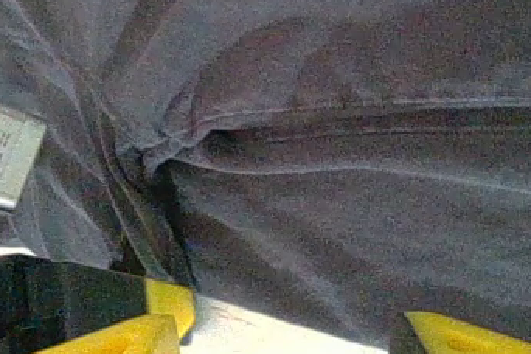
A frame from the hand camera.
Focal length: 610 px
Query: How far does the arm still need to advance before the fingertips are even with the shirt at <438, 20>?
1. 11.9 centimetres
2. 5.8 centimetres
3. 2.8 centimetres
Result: 1
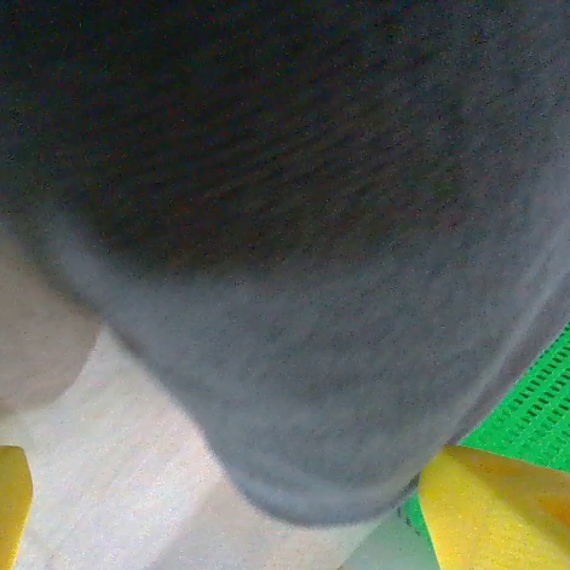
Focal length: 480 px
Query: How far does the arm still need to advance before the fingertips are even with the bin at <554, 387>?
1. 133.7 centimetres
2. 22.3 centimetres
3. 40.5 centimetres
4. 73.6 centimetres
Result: 2
